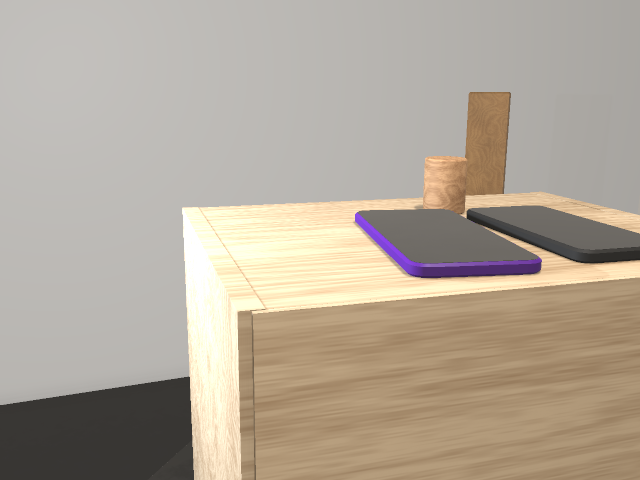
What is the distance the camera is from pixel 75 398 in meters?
2.872

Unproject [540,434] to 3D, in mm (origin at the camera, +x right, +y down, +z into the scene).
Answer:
(121, 107, 351)

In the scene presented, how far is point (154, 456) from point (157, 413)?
13.34 inches

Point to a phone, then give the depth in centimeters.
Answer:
[444,244], 38.4 centimeters

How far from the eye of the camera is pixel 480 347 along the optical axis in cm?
32.6

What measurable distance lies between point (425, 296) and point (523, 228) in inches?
5.91

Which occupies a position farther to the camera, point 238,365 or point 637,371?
point 637,371

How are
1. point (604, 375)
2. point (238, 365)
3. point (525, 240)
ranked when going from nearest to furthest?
1. point (238, 365)
2. point (604, 375)
3. point (525, 240)

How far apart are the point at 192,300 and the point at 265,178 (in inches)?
100.49

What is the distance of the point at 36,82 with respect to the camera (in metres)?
2.589

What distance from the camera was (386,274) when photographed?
0.349m

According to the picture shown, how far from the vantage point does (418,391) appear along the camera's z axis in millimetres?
321

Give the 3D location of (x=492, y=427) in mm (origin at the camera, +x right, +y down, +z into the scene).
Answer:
(92, 100, 340)

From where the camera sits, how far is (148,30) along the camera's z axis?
8.862ft

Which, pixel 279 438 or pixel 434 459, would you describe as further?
pixel 434 459

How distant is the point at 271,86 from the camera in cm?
294.4

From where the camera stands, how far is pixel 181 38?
2.756 metres

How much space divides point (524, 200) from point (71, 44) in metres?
2.466
